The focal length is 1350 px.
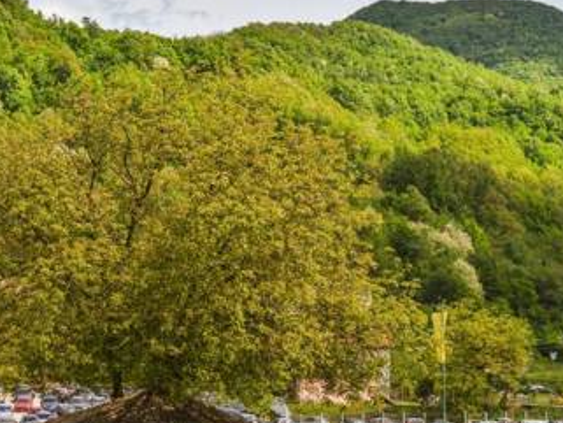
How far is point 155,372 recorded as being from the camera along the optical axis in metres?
41.2

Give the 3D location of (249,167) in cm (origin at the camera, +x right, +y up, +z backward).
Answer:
(-103, 144, -4409)

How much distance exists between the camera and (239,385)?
41668 mm

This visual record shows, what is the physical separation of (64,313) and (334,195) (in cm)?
1020

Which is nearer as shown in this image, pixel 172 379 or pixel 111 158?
pixel 172 379

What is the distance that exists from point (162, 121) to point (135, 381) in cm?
1091

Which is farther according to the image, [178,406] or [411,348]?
[411,348]

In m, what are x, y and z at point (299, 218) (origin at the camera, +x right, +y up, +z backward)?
(0.57, -0.23, -43.80)

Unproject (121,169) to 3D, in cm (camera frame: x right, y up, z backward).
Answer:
(-578, 152, -4866)

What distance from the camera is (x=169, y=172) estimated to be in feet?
156

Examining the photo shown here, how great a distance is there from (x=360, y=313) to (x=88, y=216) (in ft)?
31.5

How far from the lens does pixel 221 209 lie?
4071 centimetres

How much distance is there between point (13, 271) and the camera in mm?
44892

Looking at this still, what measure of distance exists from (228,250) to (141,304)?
3325 mm

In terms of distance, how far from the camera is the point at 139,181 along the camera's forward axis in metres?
48.3

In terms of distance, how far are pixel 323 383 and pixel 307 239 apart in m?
5.60

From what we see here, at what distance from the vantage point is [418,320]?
4725 centimetres

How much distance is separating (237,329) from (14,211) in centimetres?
904

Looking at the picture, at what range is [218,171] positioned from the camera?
43701 mm

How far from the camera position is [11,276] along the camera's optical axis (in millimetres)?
44857
